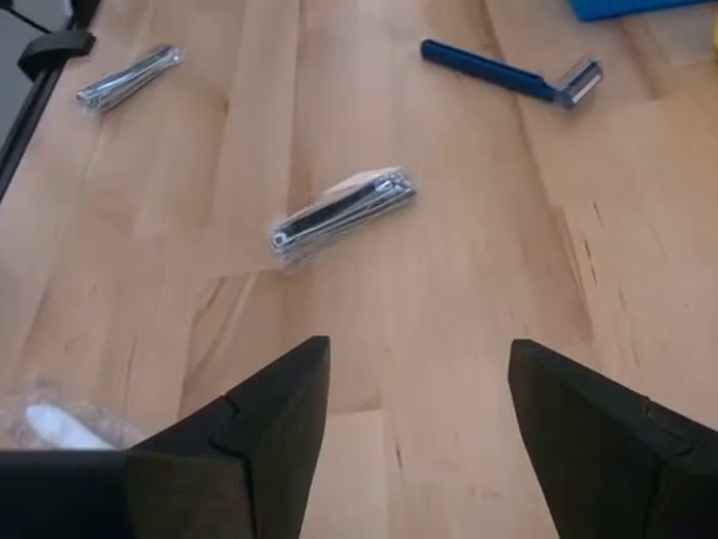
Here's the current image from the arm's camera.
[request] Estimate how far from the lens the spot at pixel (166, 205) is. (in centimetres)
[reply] I'd estimate 29.2 centimetres.
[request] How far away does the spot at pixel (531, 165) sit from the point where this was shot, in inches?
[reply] The depth is 10.0 inches.
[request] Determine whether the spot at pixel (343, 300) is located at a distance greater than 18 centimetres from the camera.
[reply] yep
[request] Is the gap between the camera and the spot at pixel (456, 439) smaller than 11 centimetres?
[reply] nope
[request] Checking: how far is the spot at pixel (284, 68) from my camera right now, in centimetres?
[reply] Its depth is about 34.3 centimetres.
